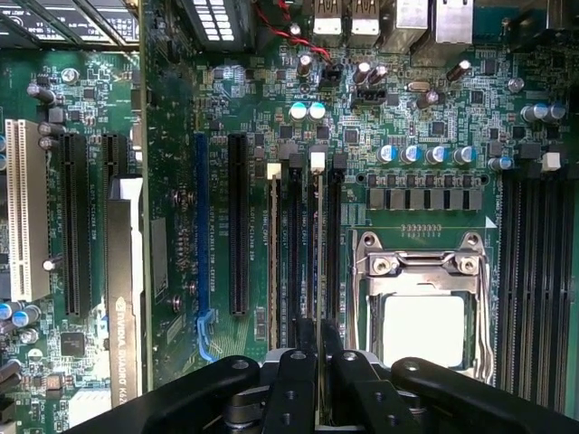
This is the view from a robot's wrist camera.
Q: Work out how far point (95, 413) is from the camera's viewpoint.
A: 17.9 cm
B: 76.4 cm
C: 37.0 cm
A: A
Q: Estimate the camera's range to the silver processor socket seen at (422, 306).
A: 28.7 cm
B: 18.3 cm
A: B
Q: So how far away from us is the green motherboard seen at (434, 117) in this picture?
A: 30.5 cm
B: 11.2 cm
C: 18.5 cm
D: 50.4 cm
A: C
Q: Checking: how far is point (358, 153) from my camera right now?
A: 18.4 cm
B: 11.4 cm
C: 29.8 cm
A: A
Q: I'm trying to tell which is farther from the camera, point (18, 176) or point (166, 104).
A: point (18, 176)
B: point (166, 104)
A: A
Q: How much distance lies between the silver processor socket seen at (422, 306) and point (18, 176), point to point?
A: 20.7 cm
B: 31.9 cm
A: A
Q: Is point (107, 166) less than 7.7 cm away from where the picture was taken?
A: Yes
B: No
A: B
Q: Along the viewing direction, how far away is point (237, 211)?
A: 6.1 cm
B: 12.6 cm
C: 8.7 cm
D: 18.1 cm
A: D
